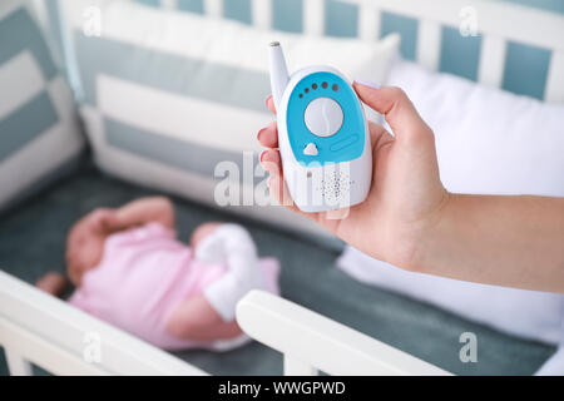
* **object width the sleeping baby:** 0.19m
